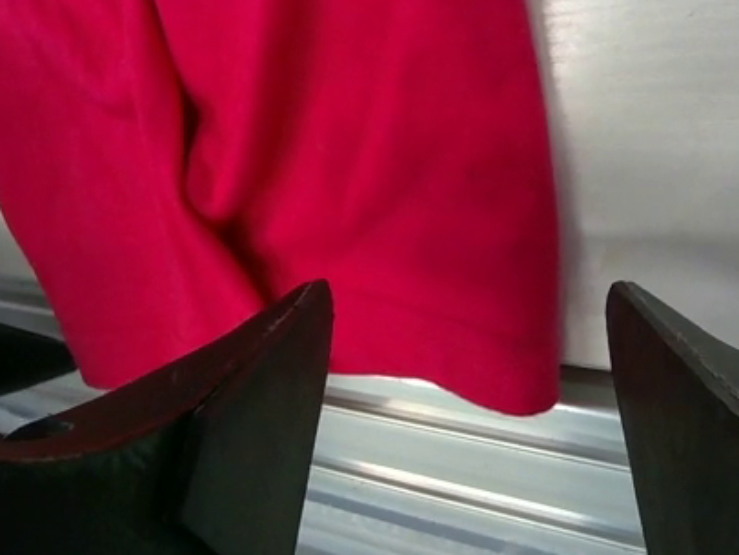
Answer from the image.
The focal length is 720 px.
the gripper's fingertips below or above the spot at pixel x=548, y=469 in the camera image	above
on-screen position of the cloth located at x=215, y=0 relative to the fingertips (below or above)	above
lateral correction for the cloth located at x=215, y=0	left
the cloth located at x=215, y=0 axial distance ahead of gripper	0.077 metres
